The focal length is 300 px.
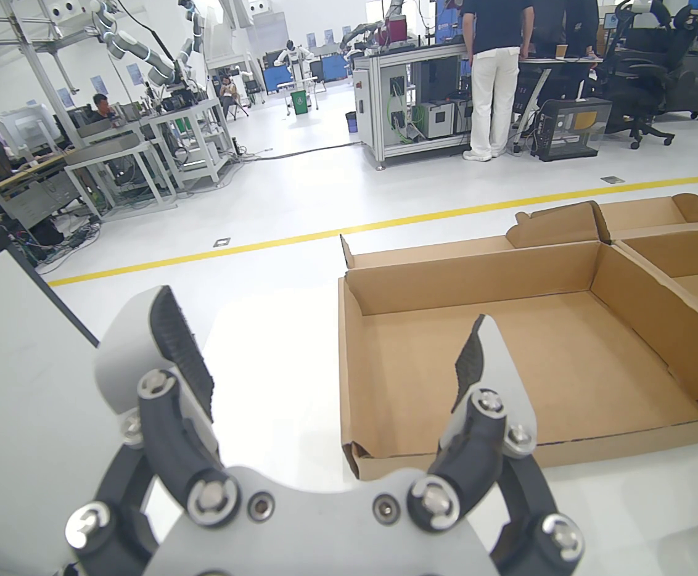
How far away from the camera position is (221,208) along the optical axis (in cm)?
291.1

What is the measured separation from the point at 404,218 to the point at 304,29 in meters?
4.691

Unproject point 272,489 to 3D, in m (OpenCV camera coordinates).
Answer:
(-0.016, 0.043, 0.059)

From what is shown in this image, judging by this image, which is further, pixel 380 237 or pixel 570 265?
pixel 380 237

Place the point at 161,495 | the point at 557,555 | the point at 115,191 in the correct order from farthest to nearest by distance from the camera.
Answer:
the point at 115,191 → the point at 161,495 → the point at 557,555

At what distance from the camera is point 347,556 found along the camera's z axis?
5.0 cm

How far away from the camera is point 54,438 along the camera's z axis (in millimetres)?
359

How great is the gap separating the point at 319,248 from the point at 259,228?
68.7cm

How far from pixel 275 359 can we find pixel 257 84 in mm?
7140

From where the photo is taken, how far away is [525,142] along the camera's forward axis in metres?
3.031

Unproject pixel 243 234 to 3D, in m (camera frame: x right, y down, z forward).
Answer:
(-0.877, -0.450, 2.405)

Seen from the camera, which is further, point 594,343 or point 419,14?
point 419,14

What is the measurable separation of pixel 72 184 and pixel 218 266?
8.784 ft

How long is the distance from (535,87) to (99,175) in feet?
15.464

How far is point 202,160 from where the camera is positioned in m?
3.598

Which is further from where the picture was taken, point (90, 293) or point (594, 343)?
point (90, 293)

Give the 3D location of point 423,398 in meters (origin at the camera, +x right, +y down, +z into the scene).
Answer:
(0.074, 0.109, 0.294)

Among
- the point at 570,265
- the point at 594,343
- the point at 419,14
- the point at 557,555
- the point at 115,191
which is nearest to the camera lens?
the point at 557,555

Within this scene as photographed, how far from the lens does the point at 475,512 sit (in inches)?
8.38

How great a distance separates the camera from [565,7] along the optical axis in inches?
91.93

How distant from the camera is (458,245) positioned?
2.016 ft

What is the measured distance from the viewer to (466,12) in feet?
7.366

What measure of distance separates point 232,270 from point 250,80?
18.645 ft
